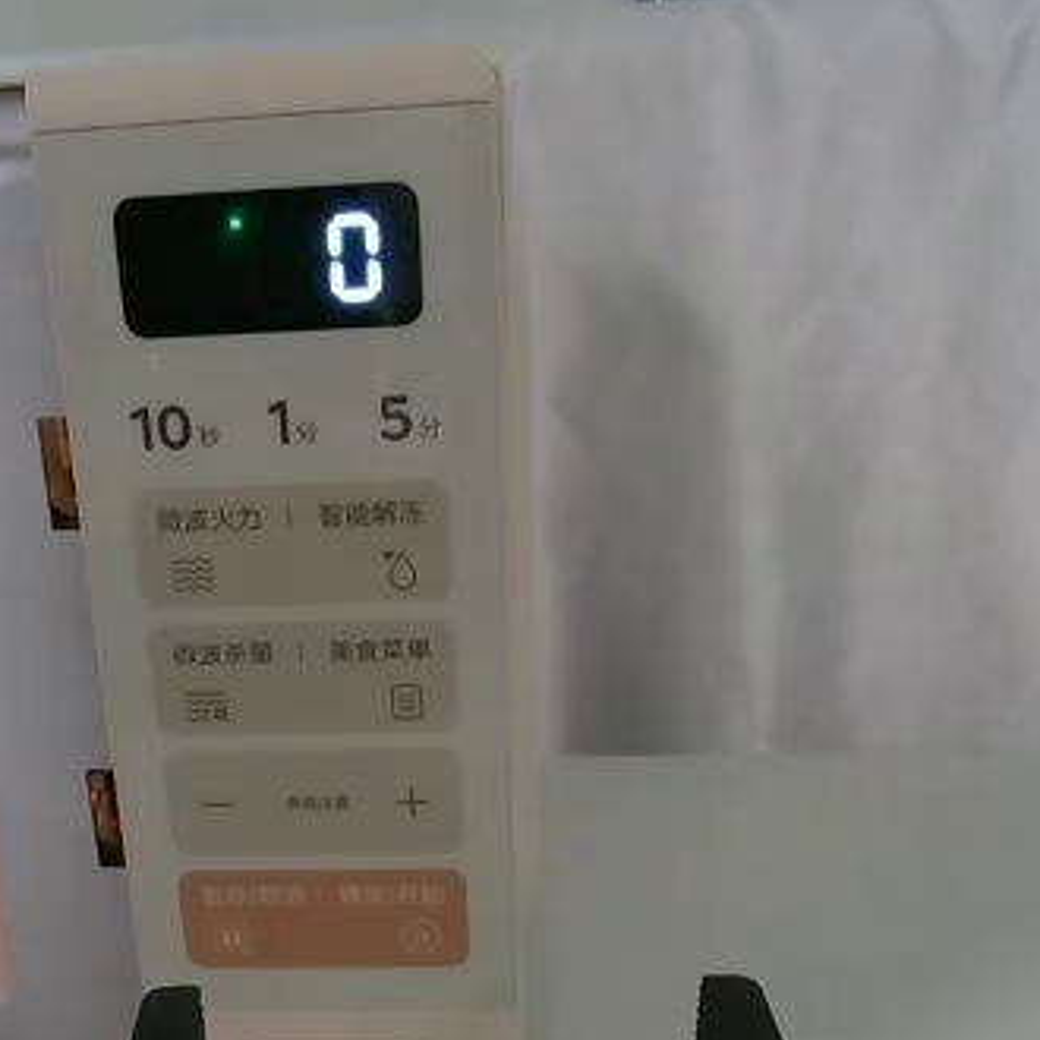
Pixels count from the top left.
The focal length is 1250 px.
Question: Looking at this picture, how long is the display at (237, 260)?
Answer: Approximately 5.3 cm.

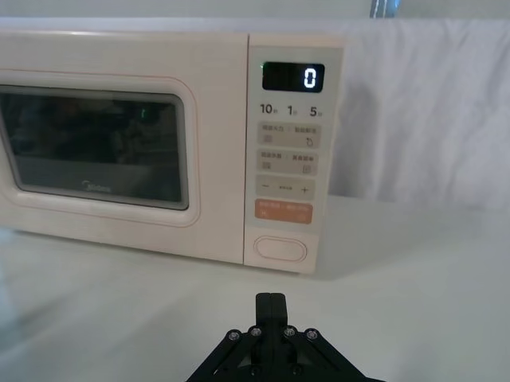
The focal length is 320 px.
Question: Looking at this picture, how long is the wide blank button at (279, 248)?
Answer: Approximately 5.7 cm.

